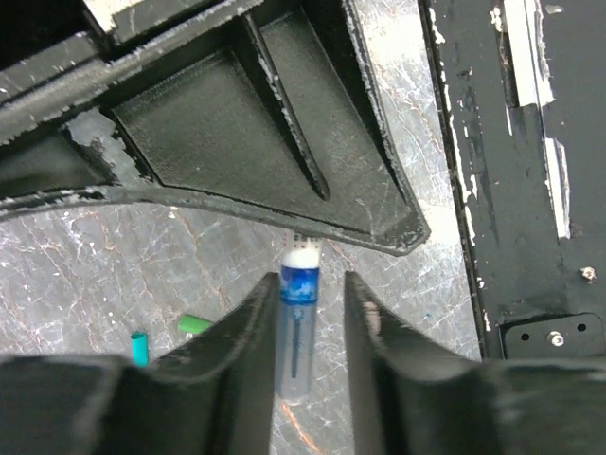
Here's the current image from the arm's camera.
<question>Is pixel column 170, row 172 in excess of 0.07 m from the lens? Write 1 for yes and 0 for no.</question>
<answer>1</answer>
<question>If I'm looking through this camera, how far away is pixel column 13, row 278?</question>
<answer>Approximately 0.353 m.</answer>
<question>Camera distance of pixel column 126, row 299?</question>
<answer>It's 0.344 m away.</answer>
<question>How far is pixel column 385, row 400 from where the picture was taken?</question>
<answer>Somewhere near 0.055 m.</answer>
